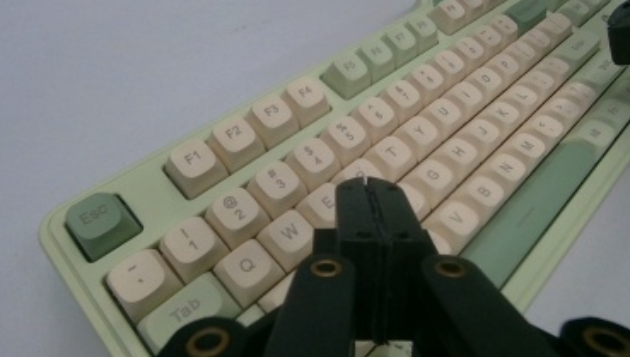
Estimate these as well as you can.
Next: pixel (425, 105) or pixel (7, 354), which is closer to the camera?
pixel (7, 354)
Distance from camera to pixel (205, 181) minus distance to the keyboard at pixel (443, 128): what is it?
-2.8 centimeters
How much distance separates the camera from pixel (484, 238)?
13.9 centimeters
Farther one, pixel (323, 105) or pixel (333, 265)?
pixel (323, 105)
